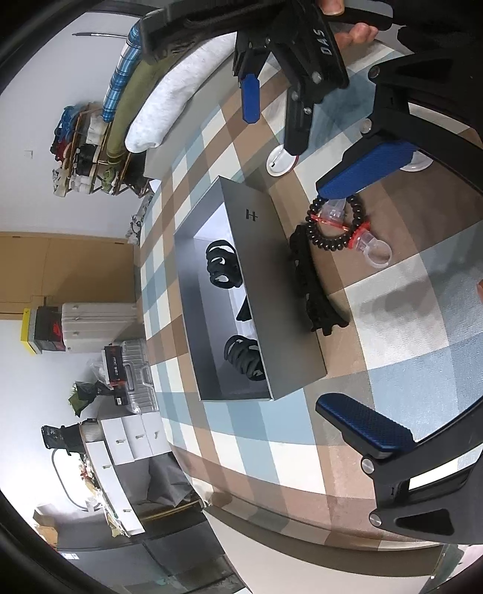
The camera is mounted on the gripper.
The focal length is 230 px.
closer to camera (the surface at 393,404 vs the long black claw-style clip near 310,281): the surface at 393,404
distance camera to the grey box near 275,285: 16.9 cm
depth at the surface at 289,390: 13.8 cm
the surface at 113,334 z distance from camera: 137.5 cm
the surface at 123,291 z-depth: 200.1 cm
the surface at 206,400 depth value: 18.4 cm
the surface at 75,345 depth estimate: 124.4 cm
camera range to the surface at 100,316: 135.3 cm
